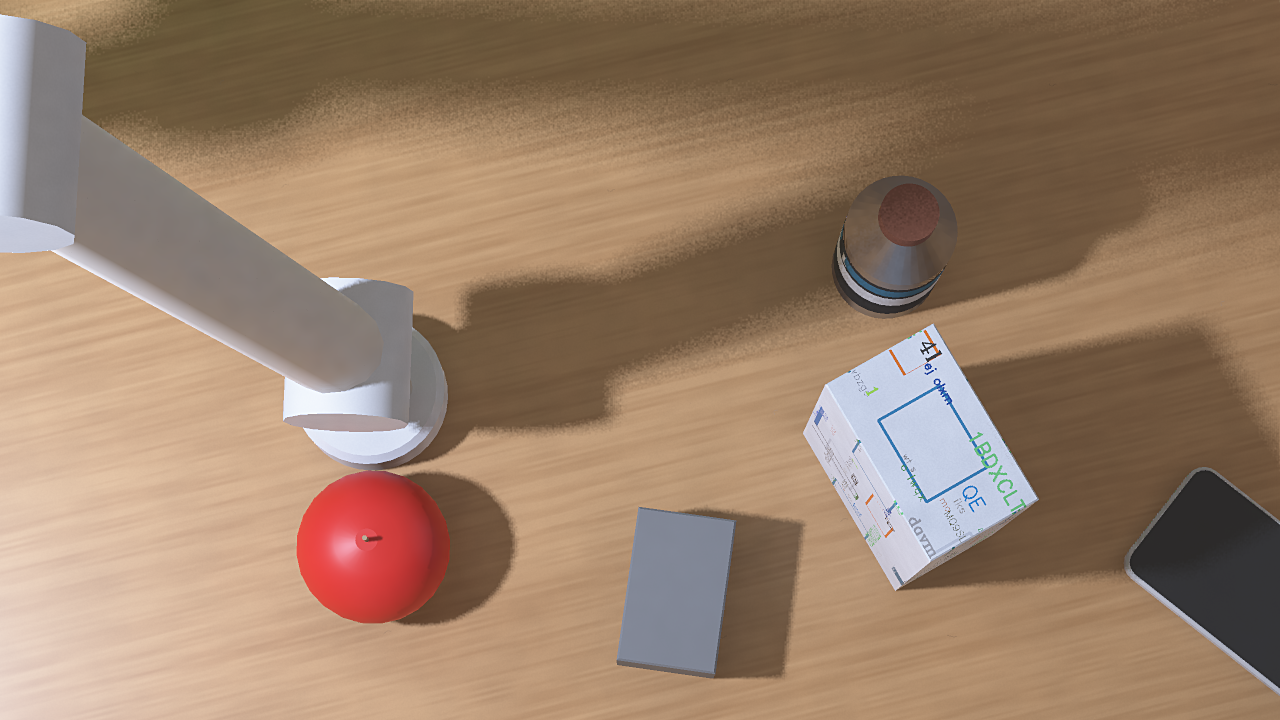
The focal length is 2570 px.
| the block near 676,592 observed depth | 1.4 metres. |
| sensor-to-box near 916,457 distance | 1.2 metres. |
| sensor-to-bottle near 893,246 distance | 1.3 metres. |
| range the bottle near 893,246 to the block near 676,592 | 0.2 metres. |
